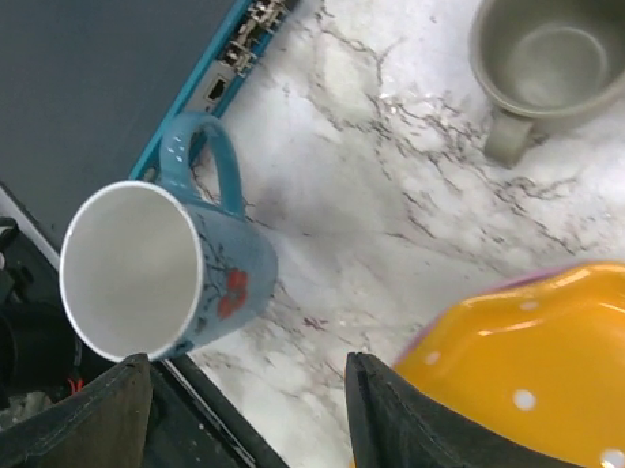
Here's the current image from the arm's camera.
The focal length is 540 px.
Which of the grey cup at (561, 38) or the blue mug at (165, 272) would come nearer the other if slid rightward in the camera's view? the blue mug
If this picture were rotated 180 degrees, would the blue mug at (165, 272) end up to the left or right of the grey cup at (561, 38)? right
